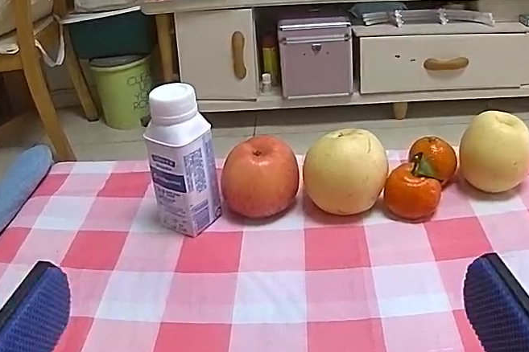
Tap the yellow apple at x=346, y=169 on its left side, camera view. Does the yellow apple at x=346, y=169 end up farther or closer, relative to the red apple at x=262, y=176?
Farther.

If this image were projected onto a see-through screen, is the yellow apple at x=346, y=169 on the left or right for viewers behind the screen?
Left.

